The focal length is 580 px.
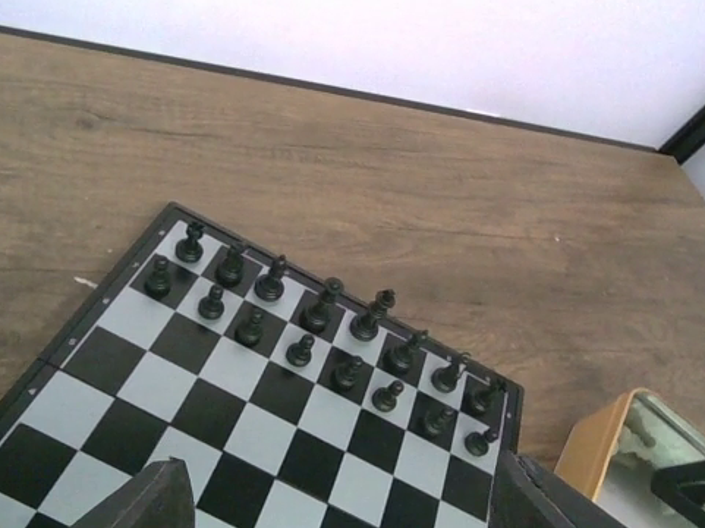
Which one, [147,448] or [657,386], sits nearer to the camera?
[147,448]

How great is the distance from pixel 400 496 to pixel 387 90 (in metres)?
0.453

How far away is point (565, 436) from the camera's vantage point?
1.373ft

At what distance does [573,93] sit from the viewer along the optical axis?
71.5cm

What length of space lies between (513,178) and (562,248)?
0.093 meters

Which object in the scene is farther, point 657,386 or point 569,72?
point 569,72

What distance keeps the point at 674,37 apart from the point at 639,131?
0.151 meters

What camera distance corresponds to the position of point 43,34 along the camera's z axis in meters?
0.484

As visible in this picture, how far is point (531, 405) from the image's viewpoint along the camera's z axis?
424mm

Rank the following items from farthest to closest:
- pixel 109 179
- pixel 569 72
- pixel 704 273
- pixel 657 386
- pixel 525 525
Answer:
pixel 569 72, pixel 704 273, pixel 657 386, pixel 109 179, pixel 525 525

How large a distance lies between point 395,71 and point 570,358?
347 mm

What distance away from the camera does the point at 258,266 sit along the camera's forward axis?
0.386 metres

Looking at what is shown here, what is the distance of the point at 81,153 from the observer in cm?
40.8

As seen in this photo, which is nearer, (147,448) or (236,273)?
(147,448)

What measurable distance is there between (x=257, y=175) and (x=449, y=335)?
197 mm

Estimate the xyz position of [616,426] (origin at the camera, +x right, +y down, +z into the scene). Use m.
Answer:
(0.168, 0.103, 0.363)

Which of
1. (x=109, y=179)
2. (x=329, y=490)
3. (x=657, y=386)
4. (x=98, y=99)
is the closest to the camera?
(x=329, y=490)

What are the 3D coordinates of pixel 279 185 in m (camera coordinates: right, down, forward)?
(-0.059, -0.063, 0.465)

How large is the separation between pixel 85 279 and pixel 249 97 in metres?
0.245

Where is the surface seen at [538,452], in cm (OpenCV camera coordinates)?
(13.1, 13.3, 40.1)

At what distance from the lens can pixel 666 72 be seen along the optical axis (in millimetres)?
722

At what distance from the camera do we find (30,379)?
28.5cm

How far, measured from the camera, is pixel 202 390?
1.039 ft
